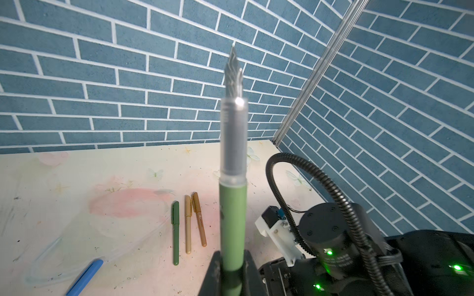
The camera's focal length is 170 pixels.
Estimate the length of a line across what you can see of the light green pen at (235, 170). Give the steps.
Physical size ≈ 1.0 cm
Endpoints: (220, 170), (245, 170)
Size in the image = 245 - 220 = 25 px
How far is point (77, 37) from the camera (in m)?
0.31
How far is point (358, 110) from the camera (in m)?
0.61
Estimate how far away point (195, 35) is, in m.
0.40
